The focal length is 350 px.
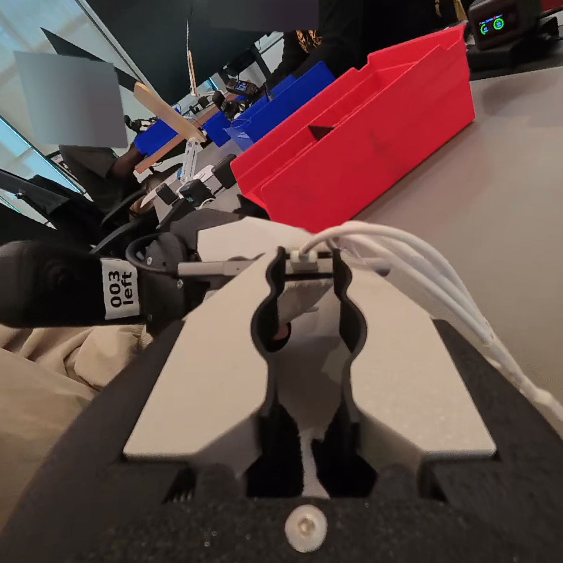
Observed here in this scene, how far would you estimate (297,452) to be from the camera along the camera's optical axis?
9.55 inches

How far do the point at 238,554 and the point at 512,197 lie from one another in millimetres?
337

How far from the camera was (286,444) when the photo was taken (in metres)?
0.248

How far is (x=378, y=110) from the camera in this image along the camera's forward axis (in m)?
0.369

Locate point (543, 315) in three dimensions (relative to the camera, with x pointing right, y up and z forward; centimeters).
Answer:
(16.4, -2.1, 20.3)

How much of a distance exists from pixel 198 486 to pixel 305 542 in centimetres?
1.9

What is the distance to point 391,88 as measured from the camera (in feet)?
1.191

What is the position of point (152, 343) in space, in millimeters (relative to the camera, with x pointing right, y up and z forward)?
(-31, -15, 90)

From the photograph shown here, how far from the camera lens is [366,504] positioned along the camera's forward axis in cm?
5.1

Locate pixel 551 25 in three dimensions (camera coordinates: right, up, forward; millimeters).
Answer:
(356, 336, 433)

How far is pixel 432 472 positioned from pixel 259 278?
72 mm

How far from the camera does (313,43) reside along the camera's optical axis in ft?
3.922

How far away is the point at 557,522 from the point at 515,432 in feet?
0.051

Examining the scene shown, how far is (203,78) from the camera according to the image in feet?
11.433

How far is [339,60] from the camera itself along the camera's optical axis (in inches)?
42.61

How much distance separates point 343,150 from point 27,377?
1.130 ft

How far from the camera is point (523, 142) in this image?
1.091 feet
